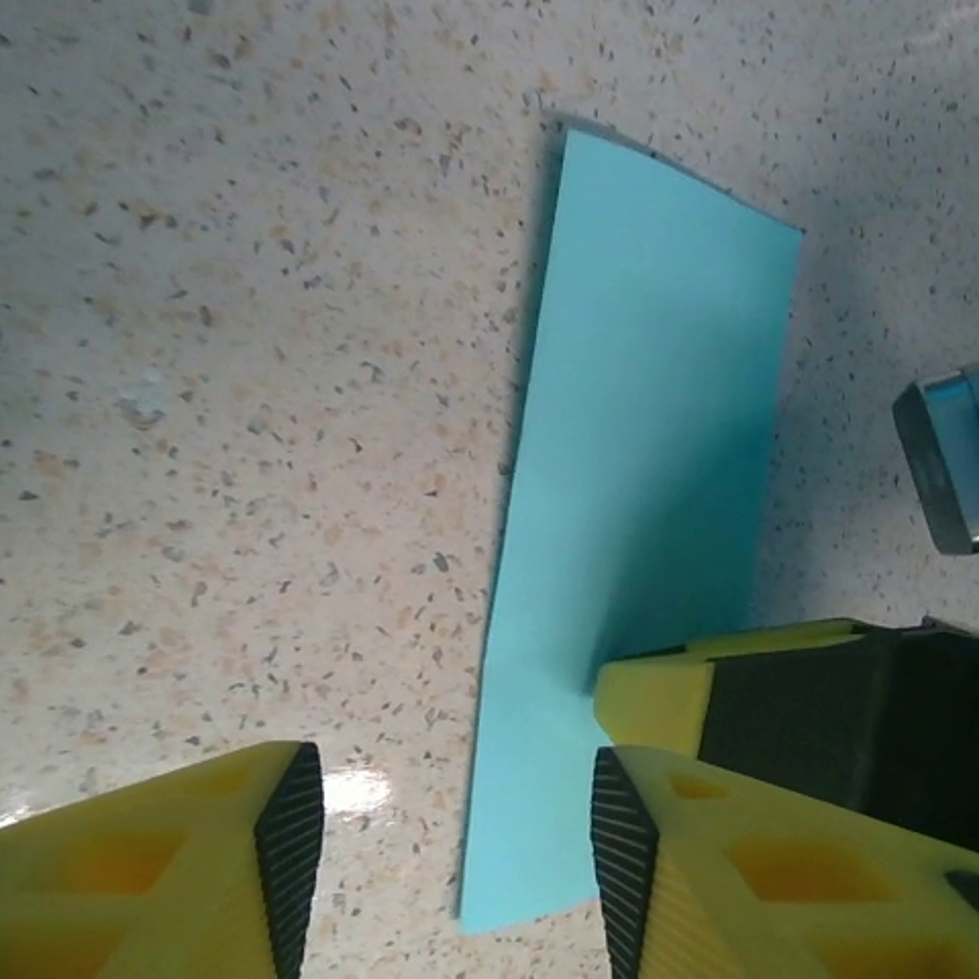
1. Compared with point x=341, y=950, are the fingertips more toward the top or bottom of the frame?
Top.
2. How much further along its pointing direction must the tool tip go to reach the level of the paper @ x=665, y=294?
5.6 inches.
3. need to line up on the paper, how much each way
Right: 2.1 inches, up: 0.9 inches.
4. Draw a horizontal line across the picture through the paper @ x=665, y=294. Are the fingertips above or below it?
Below.
